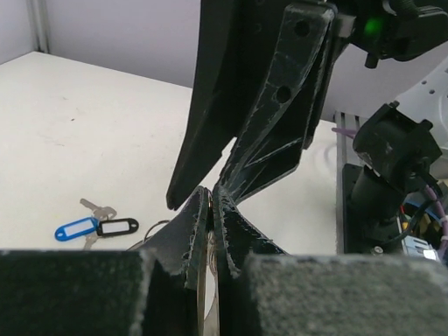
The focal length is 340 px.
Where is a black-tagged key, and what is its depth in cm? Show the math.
Location: (120, 227)
Opposite edges: (96, 230), (138, 224)
Size in the image = √((138 - 96)² + (230 - 224)²) = 42 px
Real size ≈ 4.8 cm
Distance from the camera = focal length · real size / size in the image = 340 · 4.8 / 42 = 38.9 cm
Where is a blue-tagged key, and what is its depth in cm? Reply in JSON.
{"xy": [87, 225], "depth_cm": 39.5}
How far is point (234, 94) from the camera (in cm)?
21.2
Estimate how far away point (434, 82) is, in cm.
38.3
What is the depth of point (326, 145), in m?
0.608
